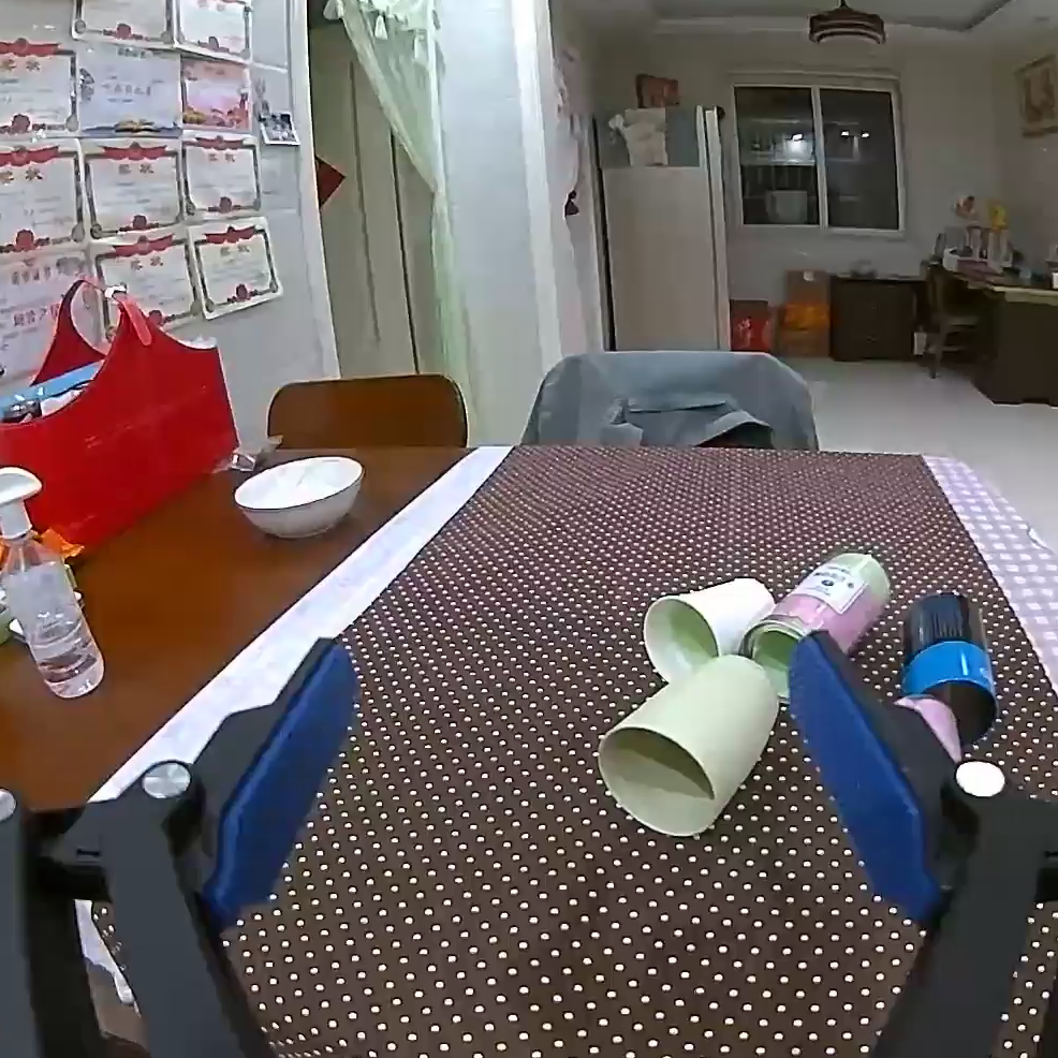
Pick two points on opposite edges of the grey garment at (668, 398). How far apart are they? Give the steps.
Real size ≈ 49.4 cm
Endpoints: (537, 396), (810, 401)
Apparent size = √((810 - 537)² + (401 - 396)²) = 273 px
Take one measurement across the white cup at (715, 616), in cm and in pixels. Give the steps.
Real size ≈ 10.3 cm
Endpoints: (647, 650), (768, 591)
Apparent size = √((768 - 647)² + (650 - 591)²) = 135 px
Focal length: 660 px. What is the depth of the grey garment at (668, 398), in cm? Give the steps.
Distance = focal length × real size / apparent size = 660 × 49.4 / 273 = 119.4 cm
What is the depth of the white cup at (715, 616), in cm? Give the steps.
Distance = focal length × real size / apparent size = 660 × 10.3 / 135 = 50.4 cm
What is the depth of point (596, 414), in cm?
118.9
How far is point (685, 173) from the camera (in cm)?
364.3
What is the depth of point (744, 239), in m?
4.837
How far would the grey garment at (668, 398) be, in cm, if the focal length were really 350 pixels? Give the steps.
Distance = focal length × real size / apparent size = 350 × 49.4 / 273 = 63.3 cm
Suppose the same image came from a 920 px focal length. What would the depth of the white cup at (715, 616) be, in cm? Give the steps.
Distance = focal length × real size / apparent size = 920 × 10.3 / 135 = 70.2 cm
